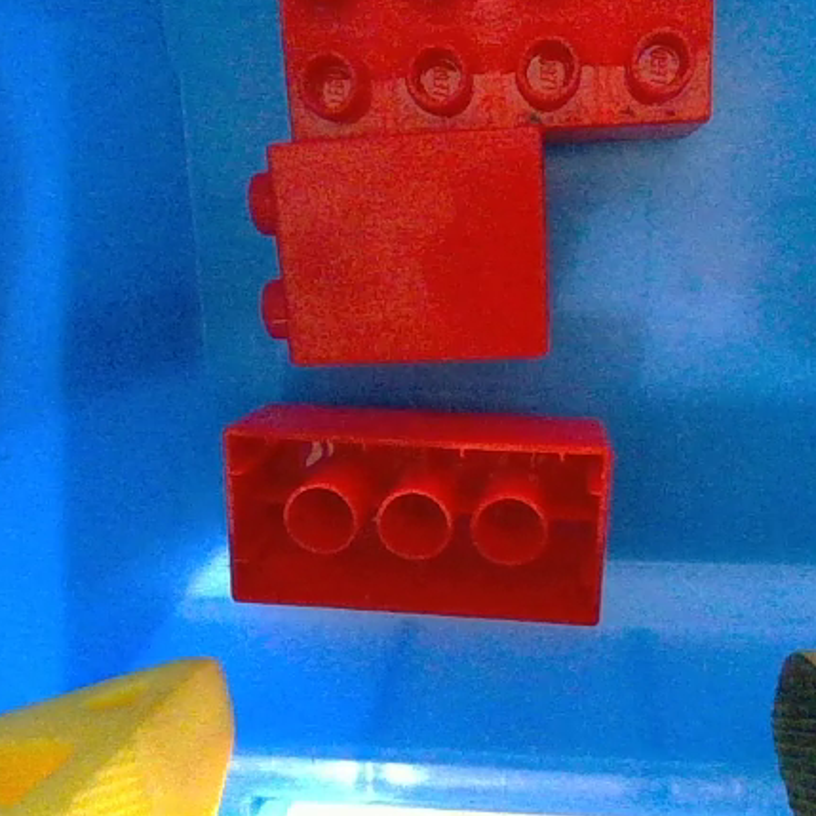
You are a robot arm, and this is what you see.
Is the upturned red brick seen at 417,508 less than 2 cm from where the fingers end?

No

